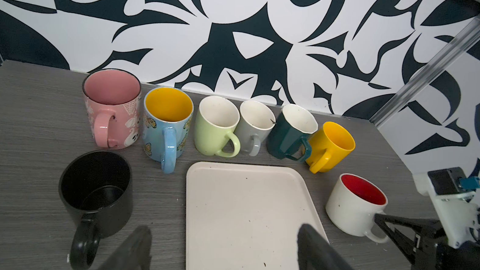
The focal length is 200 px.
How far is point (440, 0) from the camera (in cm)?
52.4
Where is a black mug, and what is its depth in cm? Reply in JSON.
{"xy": [95, 188], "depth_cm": 32.4}
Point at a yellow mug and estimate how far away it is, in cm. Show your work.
Position in the image: (325, 158)
Endpoints: (307, 164), (346, 130)
Span in the image = √((346 − 307)² + (164 − 130)²) = 52 px
True span ≈ 12.1 cm
Depth = focal length × true span ÷ span in the image = 200 × 12.1 ÷ 52 = 46.5 cm
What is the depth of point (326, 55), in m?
0.600
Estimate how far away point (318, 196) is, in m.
0.468
